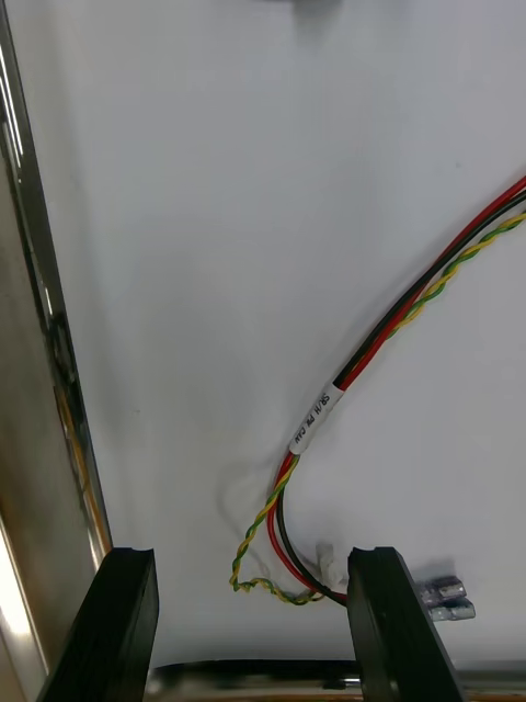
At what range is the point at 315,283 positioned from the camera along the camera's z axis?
109 millimetres

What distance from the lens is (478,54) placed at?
9.1 cm

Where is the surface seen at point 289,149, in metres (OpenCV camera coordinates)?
(0.008, -0.046, 0.099)

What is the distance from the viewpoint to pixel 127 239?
0.353 ft

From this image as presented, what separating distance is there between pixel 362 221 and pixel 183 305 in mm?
49

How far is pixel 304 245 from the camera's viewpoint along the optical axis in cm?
10.6

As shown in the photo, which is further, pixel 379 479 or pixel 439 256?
pixel 379 479

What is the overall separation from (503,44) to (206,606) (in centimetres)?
17.7

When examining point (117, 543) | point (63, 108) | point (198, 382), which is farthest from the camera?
point (117, 543)

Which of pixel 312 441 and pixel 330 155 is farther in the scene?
pixel 312 441

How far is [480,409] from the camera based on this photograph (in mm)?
119

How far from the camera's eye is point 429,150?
9.8 cm

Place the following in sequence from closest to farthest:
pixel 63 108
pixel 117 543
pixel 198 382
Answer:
1. pixel 63 108
2. pixel 198 382
3. pixel 117 543

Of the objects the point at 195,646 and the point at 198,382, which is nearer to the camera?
the point at 198,382

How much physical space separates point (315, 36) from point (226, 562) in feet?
0.481

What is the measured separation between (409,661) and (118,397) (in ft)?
0.298

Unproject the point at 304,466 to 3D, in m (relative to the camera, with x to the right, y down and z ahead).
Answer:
(0.015, 0.034, 0.128)

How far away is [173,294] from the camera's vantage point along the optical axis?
0.112m

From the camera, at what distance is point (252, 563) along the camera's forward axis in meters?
0.141

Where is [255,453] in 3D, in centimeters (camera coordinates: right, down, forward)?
(0.1, 3.0, 12.7)

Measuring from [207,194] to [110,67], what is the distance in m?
0.034

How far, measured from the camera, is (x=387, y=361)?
0.115 m

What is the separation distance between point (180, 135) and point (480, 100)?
0.221ft
